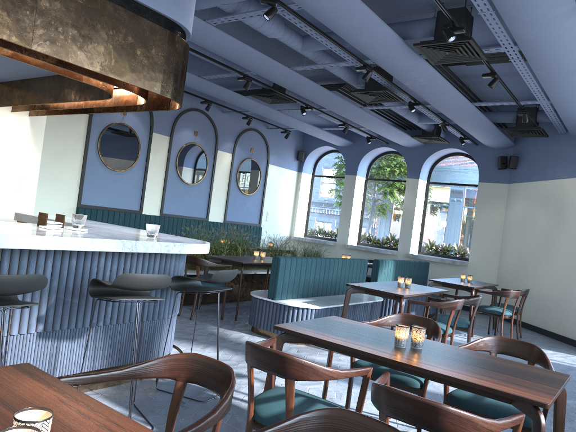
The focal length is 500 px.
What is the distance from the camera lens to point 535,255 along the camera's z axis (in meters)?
8.97

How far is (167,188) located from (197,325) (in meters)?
4.36

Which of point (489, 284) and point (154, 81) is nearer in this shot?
point (154, 81)

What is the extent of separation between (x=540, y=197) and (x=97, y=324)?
322 inches

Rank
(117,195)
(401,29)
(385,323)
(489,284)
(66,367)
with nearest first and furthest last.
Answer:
(66,367) < (385,323) < (401,29) < (489,284) < (117,195)

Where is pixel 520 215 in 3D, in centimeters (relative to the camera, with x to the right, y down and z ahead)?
(445, -1, 956)

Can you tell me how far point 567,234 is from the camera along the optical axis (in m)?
8.23

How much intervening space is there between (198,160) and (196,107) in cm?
106

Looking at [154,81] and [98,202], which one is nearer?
[154,81]

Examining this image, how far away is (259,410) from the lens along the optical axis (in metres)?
2.36

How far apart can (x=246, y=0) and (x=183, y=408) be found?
13.7ft

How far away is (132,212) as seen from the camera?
9047mm

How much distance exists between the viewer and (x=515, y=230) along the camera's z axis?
9643 millimetres

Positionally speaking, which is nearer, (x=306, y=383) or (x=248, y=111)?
(x=306, y=383)

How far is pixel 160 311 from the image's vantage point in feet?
12.9

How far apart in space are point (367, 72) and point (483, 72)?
2122mm

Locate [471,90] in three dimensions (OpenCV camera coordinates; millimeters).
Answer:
(3036, -2079, 8247)

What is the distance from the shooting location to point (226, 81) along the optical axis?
9.65 meters

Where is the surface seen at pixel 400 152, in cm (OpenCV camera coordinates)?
(259, -147, 1150)

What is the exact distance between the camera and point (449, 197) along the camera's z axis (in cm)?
1125

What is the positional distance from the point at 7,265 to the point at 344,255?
23.0ft

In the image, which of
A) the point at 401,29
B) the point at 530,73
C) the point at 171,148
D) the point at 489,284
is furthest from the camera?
the point at 171,148

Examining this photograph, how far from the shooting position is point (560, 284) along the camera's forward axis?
8.25 meters
